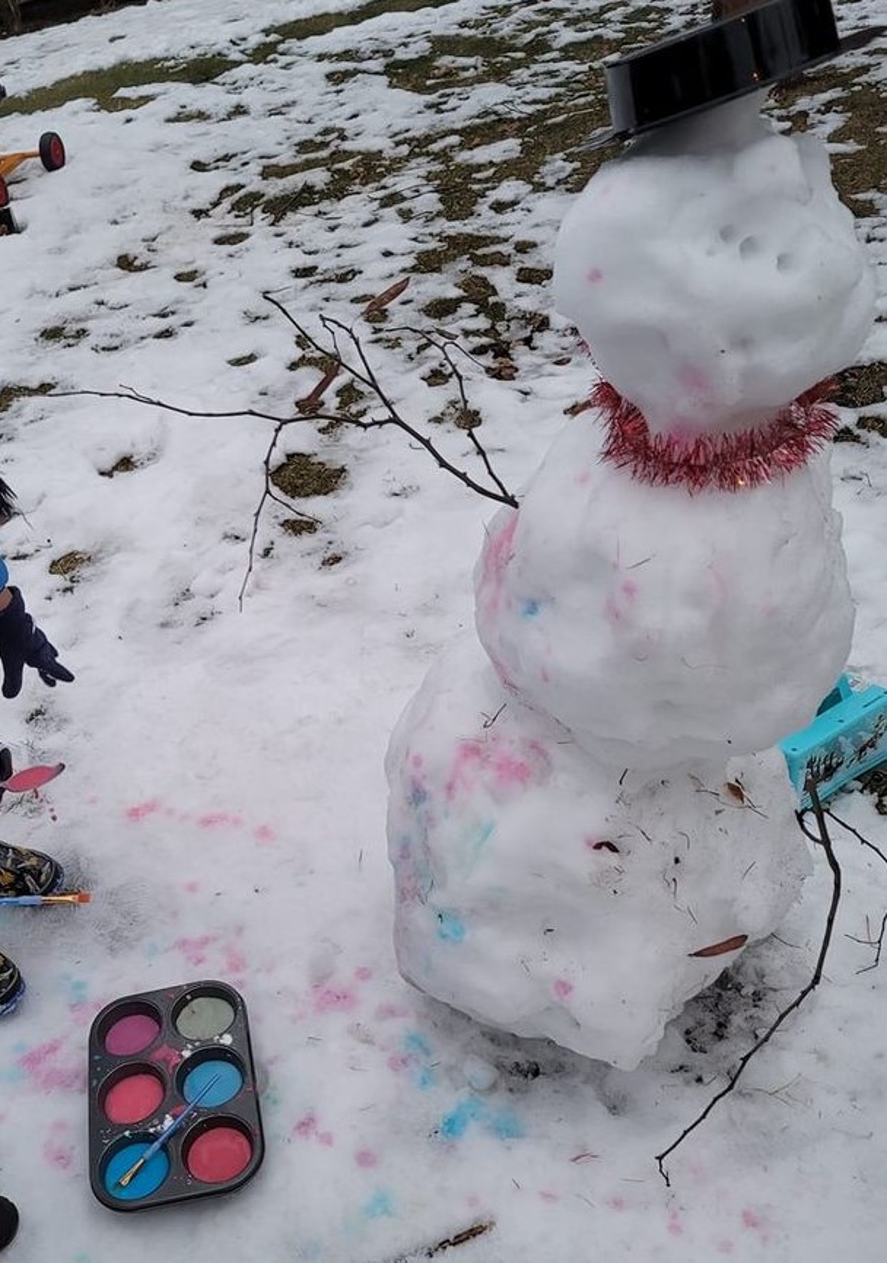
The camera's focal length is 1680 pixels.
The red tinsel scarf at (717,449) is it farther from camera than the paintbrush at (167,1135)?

Nope

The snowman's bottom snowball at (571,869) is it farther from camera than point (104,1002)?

Nope

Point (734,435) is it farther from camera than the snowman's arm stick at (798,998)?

Nope

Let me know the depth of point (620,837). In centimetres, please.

176.3 centimetres

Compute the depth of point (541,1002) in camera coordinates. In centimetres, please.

184.3 centimetres

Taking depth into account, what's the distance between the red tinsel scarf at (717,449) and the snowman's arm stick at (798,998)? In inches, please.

23.8 inches

